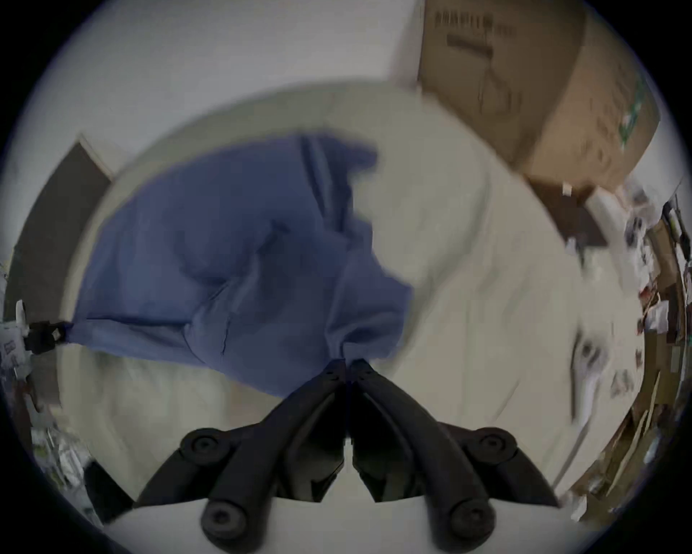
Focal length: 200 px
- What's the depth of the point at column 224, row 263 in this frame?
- 0.157 metres
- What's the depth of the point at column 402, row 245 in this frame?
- 0.180 metres
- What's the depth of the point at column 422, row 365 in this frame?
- 0.142 metres
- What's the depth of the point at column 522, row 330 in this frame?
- 0.144 metres
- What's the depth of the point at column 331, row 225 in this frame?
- 0.172 metres
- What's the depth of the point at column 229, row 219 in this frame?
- 0.170 metres
